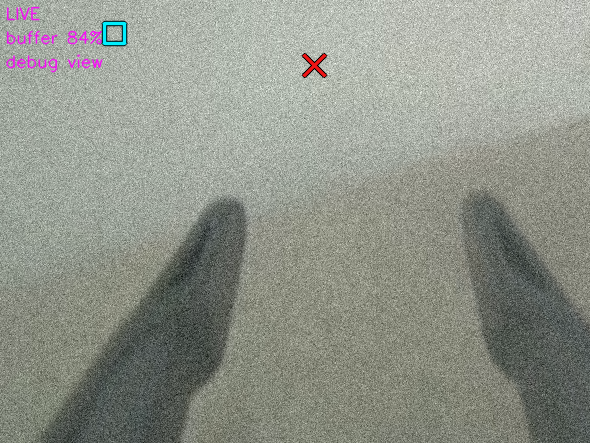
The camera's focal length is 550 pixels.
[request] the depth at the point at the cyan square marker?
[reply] Roughly 37.4 centimeters from the viewpoint.
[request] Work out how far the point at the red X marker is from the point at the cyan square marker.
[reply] Close to 16.1 centimeters.
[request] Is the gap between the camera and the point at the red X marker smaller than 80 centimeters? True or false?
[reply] true
